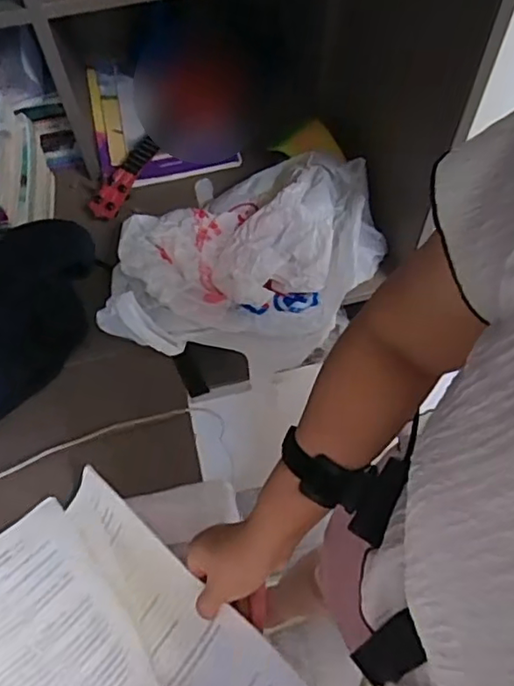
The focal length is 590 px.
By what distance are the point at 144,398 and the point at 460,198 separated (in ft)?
1.629

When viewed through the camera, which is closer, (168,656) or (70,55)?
(168,656)

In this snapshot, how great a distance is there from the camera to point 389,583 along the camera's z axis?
46.9 centimetres

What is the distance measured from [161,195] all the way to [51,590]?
1.803ft

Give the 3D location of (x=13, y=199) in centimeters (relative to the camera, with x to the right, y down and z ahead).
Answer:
(-29.5, -17.5, 68.5)

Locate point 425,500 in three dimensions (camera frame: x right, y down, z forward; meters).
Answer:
(0.082, 0.075, 0.305)

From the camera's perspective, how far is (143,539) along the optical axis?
0.625 metres

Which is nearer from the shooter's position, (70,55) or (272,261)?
(272,261)

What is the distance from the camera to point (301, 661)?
130.9 cm

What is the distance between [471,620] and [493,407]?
3.81 inches

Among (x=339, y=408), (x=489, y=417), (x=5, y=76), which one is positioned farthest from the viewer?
(x=5, y=76)

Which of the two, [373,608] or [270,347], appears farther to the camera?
[270,347]

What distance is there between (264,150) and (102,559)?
87.4cm

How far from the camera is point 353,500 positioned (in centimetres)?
51.7

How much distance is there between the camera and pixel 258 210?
782 mm

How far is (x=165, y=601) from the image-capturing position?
60.7 centimetres

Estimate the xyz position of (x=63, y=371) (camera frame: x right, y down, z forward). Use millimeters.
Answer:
(-236, 31, 720)

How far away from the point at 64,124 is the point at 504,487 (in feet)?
2.664

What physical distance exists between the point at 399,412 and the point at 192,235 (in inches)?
16.40

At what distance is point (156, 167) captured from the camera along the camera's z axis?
2.898 ft

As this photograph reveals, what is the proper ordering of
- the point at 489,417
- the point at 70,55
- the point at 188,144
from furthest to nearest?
the point at 188,144 → the point at 70,55 → the point at 489,417

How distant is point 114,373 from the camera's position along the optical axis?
73.0 centimetres

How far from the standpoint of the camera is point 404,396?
1.564 ft
